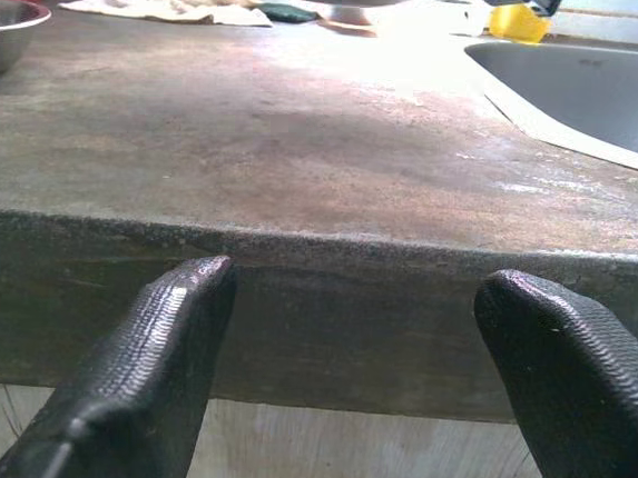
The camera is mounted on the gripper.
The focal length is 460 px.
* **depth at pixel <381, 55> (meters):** 0.40
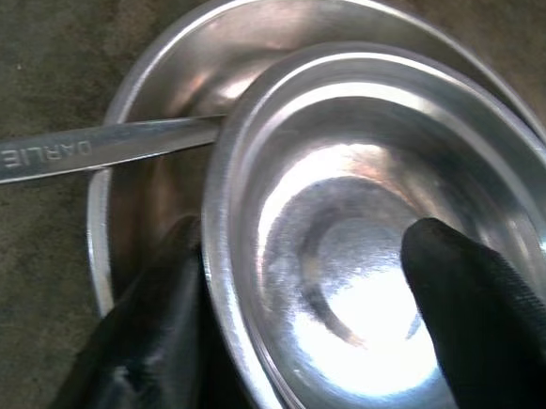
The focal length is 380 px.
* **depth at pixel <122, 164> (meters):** 0.10
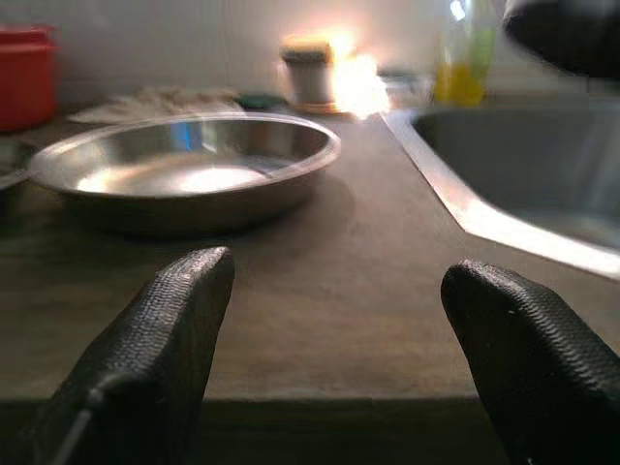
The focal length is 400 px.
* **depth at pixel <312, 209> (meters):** 0.23
